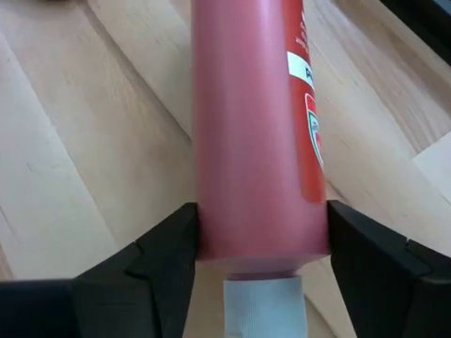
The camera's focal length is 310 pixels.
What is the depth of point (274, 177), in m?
0.093
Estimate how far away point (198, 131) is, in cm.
10.7
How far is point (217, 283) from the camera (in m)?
0.131
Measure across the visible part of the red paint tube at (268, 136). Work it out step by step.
Physical size ≈ 4.4 cm
Endpoints: (194, 141), (319, 133)
Size in pixels = √((319 − 194)² + (141 − 133)²) = 125 px
